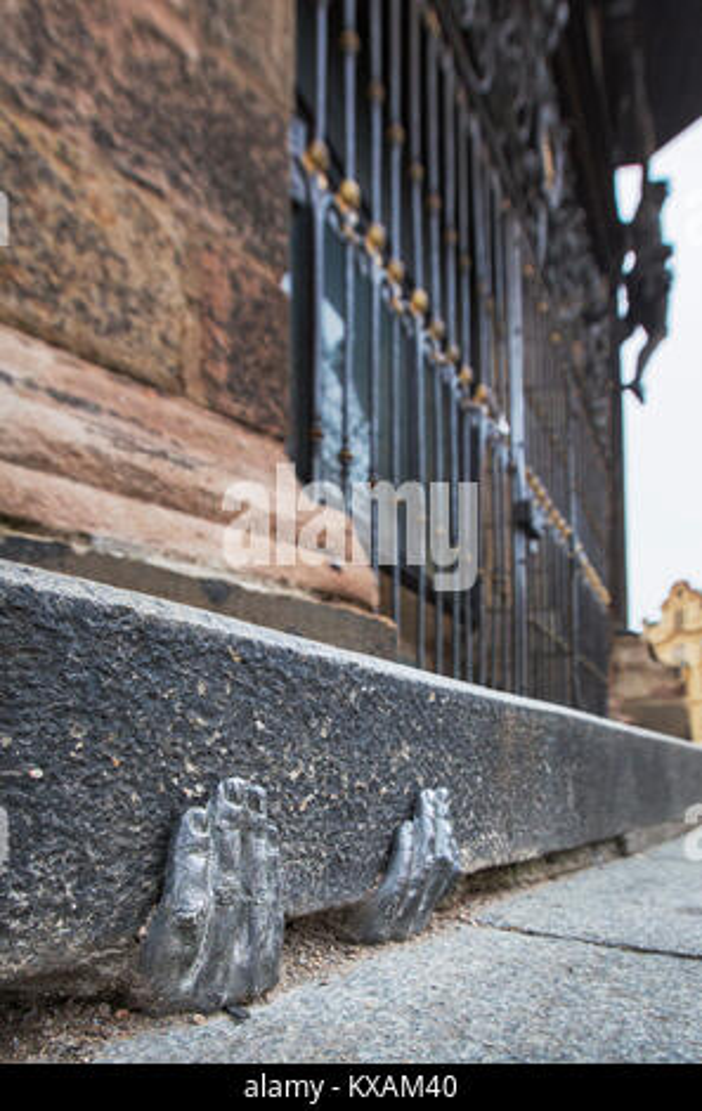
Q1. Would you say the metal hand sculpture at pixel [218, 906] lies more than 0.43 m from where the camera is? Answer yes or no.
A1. yes

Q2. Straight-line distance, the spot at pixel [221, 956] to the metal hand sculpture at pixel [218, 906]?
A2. ~0.037 m

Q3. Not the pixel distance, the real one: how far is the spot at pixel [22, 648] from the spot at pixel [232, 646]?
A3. ~0.158 m

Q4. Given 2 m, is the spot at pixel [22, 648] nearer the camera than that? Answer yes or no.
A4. yes

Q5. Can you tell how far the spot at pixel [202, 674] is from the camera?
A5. ~0.970 m

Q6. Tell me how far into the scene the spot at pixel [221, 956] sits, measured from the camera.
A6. ~0.956 m

